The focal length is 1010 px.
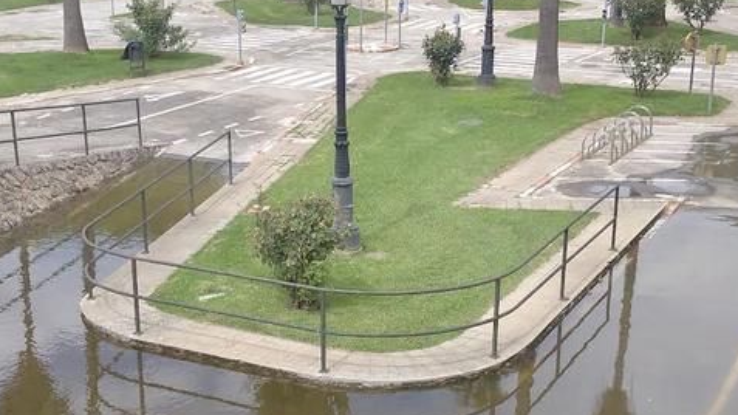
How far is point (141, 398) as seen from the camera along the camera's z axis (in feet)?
39.0

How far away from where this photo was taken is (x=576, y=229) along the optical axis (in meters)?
16.6

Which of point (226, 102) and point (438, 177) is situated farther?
point (226, 102)

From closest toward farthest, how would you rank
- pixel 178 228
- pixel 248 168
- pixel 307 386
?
pixel 307 386 → pixel 178 228 → pixel 248 168

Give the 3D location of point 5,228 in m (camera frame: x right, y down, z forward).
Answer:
(-6.63, 0.38, 18.14)

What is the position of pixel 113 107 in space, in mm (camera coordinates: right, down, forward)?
(-6480, -2527, 25172)

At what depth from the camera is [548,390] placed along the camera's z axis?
12.1 meters

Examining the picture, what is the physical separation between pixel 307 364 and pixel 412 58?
2170 centimetres

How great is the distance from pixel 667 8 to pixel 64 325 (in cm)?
3262

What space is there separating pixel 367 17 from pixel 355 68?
32.1 ft

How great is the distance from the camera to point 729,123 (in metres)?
24.1

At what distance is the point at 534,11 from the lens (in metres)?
41.3

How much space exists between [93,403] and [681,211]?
1092 cm

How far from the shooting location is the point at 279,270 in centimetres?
1381

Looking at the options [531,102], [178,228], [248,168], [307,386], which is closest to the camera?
[307,386]

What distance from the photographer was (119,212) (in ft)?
62.7

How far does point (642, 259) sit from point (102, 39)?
24.7 m

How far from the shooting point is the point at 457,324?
1327cm

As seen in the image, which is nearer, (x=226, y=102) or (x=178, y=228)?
(x=178, y=228)

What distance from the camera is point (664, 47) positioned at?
83.9 ft

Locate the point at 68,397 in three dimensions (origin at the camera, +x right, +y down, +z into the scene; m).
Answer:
(-3.57, 2.25, 11.99)

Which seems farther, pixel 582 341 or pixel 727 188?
pixel 727 188

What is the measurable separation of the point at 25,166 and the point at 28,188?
451 millimetres
